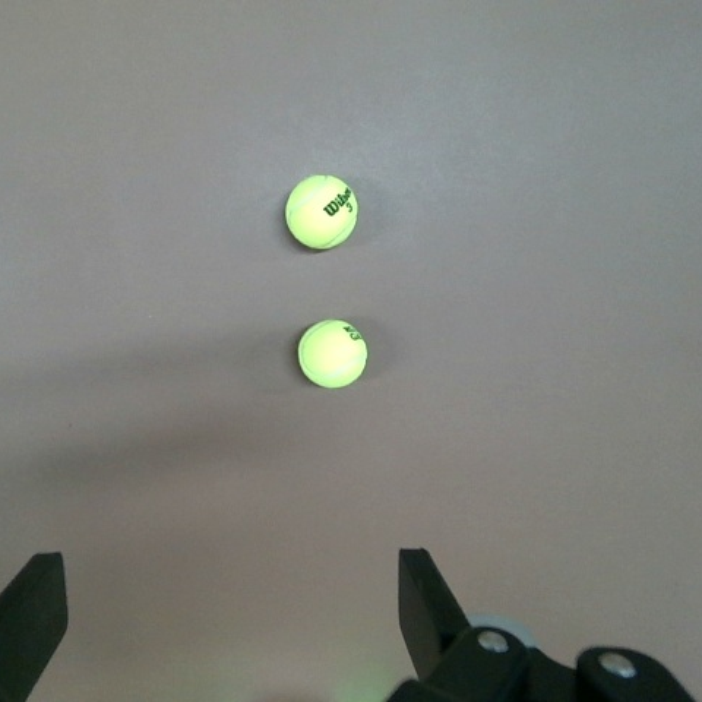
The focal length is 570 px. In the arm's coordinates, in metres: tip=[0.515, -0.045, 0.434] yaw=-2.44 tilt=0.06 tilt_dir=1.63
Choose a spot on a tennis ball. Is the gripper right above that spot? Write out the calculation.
Tennis ball: at (322, 204)
Where the gripper would land: (271, 340)
Gap right in the picture ≈ 0.050 m
Gap up in the picture ≈ 0.133 m
Picture right, in the arm's axes = (cos(yaw), sin(yaw)) = (cos(-2.44), sin(-2.44)) = (-0.764, -0.645)
Picture up, in the arm's axes = (-sin(yaw), cos(yaw)) = (0.645, -0.764)
Move = gap right × picture right + gap up × picture up = 0.050 × (-0.764, -0.645) + 0.133 × (0.645, -0.764) = (0.048, -0.134) m
New position = tip + move = (0.515, -0.045) + (0.048, -0.134) = (0.563, -0.179) m
Length of the move = √(0.048² + (-0.134)²) = 0.142 m
Lined up (within 0.02 m)? 0.142 ≥ 0.02, so no
